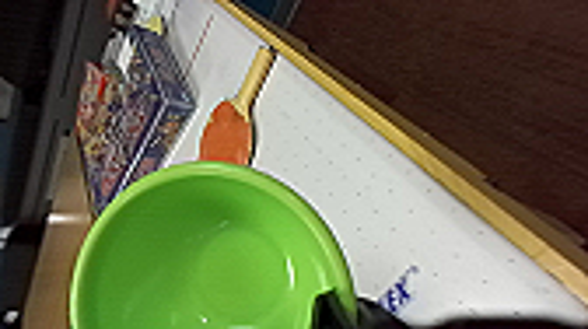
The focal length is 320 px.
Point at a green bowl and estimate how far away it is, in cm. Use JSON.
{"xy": [211, 253], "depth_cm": 17.6}
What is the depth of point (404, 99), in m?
1.144
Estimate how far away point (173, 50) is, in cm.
73.2
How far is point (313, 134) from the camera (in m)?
0.386
